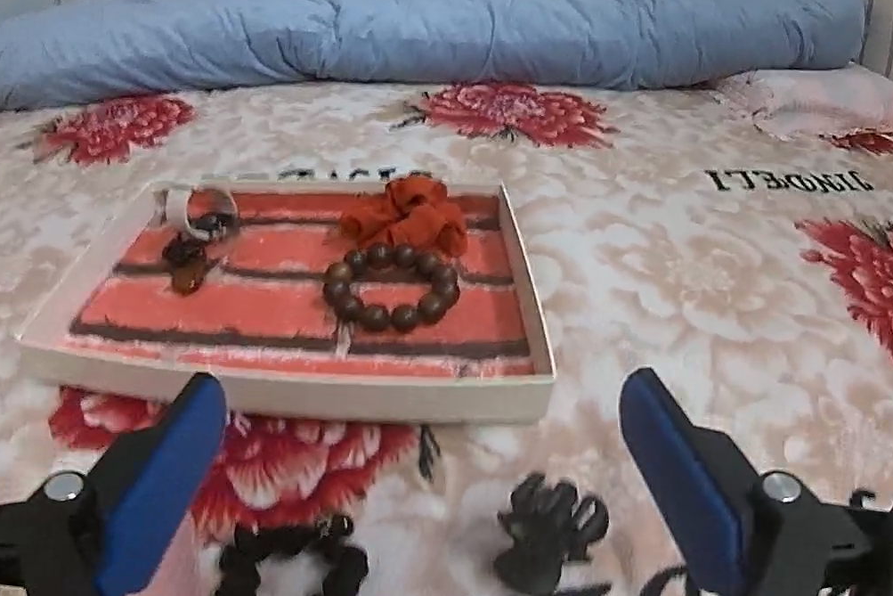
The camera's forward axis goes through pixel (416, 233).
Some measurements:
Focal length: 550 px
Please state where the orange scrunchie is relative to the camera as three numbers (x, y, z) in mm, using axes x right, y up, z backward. (-4, 6, -433)
